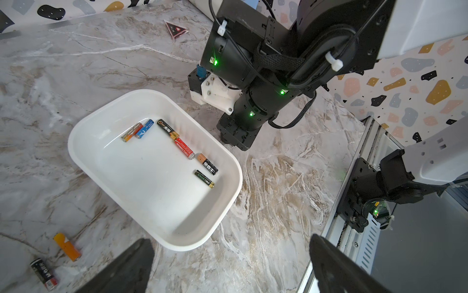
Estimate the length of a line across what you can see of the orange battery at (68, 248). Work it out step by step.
Real span: about 4.3 cm
Opposite edges: (56, 234), (77, 258)
Span in the image = sqrt((77 - 56)^2 + (258 - 234)^2) = 32 px
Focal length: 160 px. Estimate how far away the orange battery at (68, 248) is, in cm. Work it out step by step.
Depth = focal length * real span / span in the image = 160 * 4.3 / 32 = 21.5 cm
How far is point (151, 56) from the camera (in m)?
0.41
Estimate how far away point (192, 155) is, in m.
0.33
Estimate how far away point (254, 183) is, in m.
0.36
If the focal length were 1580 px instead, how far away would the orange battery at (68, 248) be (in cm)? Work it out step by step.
Depth = focal length * real span / span in the image = 1580 * 4.3 / 32 = 212.3 cm
